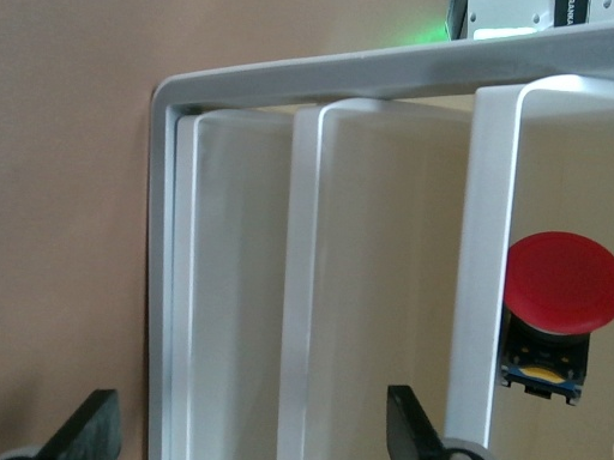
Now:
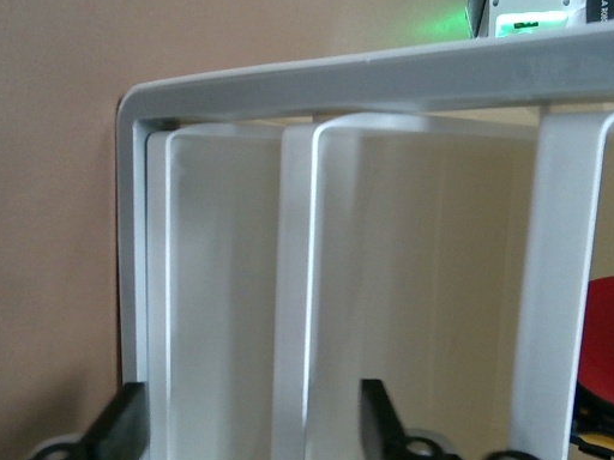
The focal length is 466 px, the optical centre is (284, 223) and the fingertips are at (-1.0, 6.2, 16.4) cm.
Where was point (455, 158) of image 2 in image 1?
[436, 140]
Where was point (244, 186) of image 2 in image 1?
[257, 160]
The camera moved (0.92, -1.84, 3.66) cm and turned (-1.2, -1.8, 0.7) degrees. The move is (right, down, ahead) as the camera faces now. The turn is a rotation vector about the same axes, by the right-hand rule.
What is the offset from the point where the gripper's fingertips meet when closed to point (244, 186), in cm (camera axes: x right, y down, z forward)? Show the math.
In image 1: (257, 160)
Lens distortion: small
Without the rotation = (257, 160) rotated by (1.2, 1.8, -0.7) degrees = (271, 150)
Disparity in y = 150 - 186 = -36 px
Pixels from centre = 150 - 223 = -73 px
Depth = (focal length * move down - pixels from centre * move ahead) / disparity = (466 * (-1.84) - (-73) * 3.66) / (-36) = (-857.44 - (-267.18)) / (-36) = -590.26 / (-36) = 16.4 cm
Right of the camera = (x - centre x) * depth / focal length = (244 - 284) * 16.4 / 466 = -1.4 cm
Down from the camera = (y - centre y) * depth / focal length = (186 - 223) * 16.4 / 466 = -1.3 cm
From the fingertips = (right, down, depth) - fingertips = (-1.4, -1.3, 16.4) - (-1.0, 6.2, 16.4) = (-0.4, -7.5, 0.0) cm
Between the fingers? no
